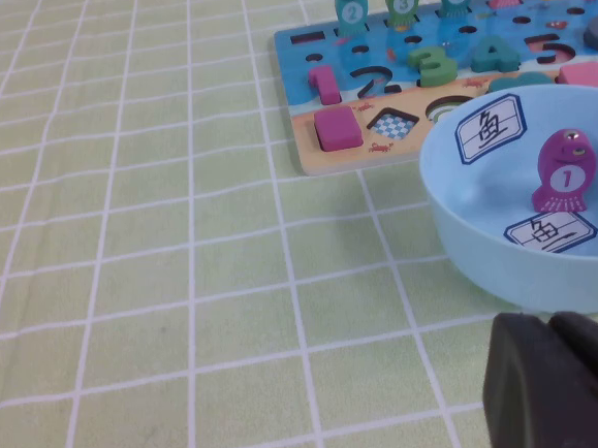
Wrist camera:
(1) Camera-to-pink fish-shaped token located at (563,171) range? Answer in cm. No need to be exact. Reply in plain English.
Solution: Its depth is about 29 centimetres.
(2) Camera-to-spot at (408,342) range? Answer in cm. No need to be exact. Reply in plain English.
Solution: Its depth is about 26 centimetres.
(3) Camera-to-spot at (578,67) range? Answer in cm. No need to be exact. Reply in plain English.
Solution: Its depth is about 38 centimetres.
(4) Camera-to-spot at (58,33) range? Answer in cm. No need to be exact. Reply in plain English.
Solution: Its depth is about 55 centimetres.
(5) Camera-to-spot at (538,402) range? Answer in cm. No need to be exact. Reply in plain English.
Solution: Its depth is about 8 centimetres.
